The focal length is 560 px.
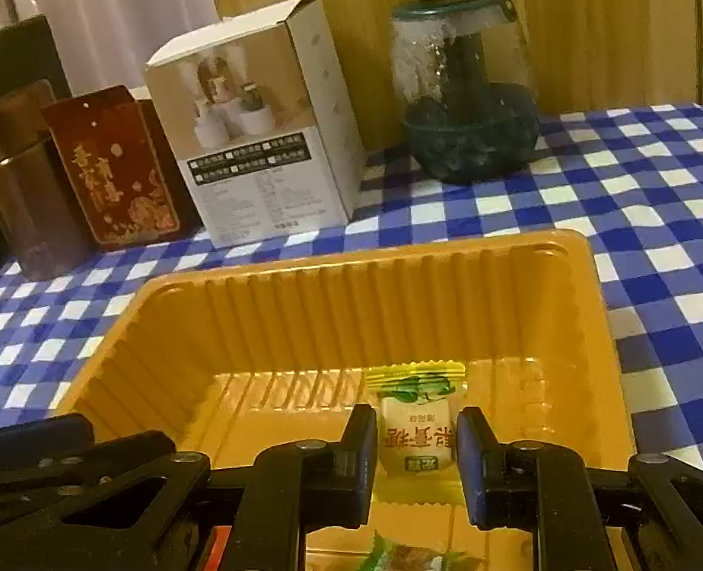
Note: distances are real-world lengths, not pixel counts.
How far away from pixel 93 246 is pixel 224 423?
0.346m

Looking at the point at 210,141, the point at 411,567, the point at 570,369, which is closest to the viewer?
the point at 411,567

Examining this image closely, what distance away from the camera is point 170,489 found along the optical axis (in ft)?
0.262

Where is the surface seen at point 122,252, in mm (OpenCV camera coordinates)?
(-241, -34, 564)

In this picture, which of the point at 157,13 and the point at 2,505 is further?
the point at 157,13

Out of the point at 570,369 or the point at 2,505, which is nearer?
the point at 2,505

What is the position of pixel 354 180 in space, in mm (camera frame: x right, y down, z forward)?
(2, -97, 522)

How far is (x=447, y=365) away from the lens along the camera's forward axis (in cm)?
31.6

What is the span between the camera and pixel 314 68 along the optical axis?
44.6 centimetres

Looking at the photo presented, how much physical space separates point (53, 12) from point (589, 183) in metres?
1.494

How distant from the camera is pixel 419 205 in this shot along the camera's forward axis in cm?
48.4

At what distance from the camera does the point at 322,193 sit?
0.475 m

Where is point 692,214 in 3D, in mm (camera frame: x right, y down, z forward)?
(258, -55, 375)

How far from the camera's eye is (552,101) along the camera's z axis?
0.562 m

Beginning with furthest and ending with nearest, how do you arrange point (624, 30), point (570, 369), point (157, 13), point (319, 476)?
point (157, 13) → point (624, 30) → point (570, 369) → point (319, 476)

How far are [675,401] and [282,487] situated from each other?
245 mm

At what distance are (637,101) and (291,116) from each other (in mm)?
388

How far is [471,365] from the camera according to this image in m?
0.312

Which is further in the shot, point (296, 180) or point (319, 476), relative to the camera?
point (296, 180)

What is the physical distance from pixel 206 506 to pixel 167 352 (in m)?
0.278

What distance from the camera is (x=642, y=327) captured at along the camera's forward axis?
29.9cm

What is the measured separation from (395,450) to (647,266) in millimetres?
281

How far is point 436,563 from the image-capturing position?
0.214 m
